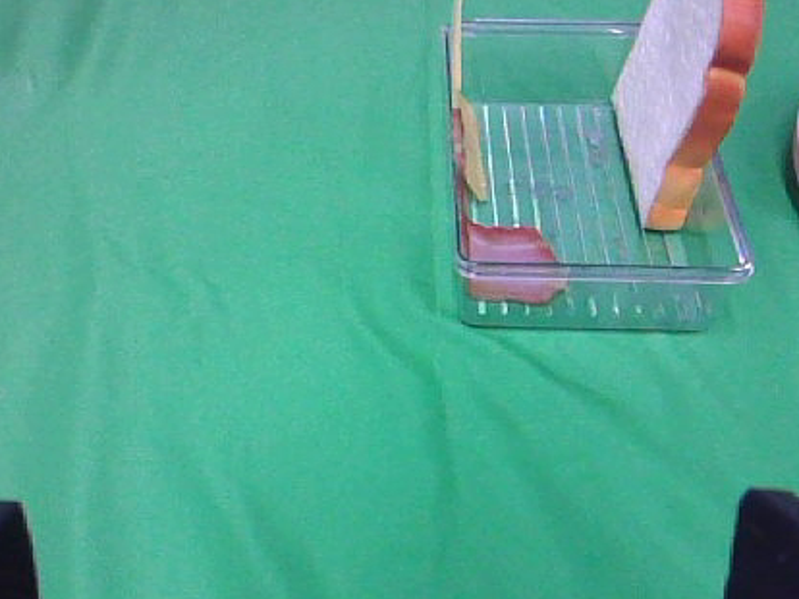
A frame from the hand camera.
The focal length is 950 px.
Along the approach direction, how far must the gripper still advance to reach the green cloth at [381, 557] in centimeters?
Looks like 22.3 centimeters.
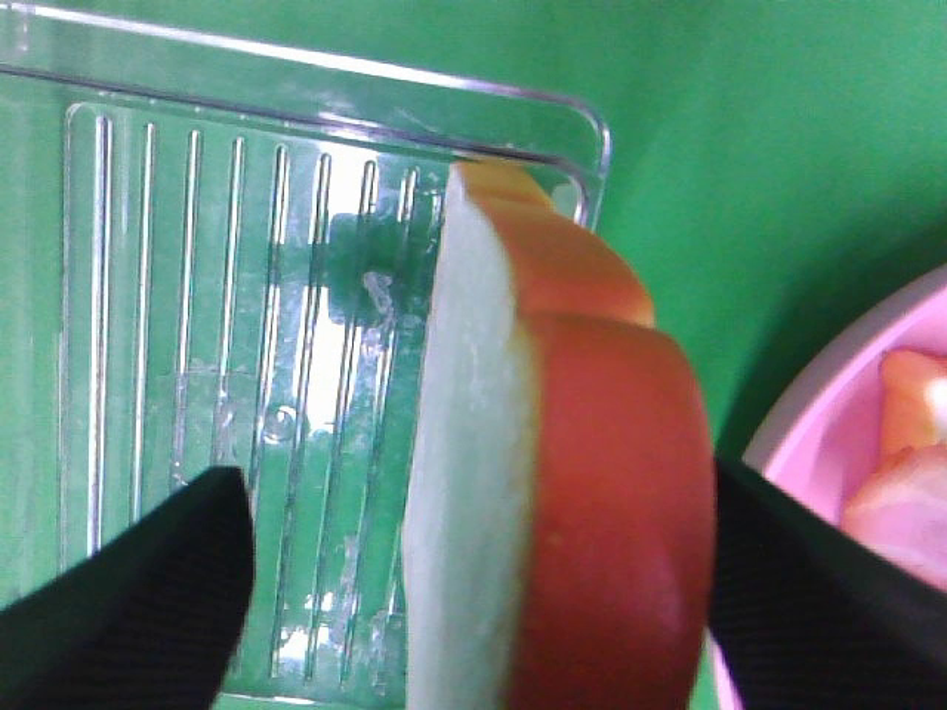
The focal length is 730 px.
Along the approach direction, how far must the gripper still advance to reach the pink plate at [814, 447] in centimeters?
Looks like 7.6 centimeters.
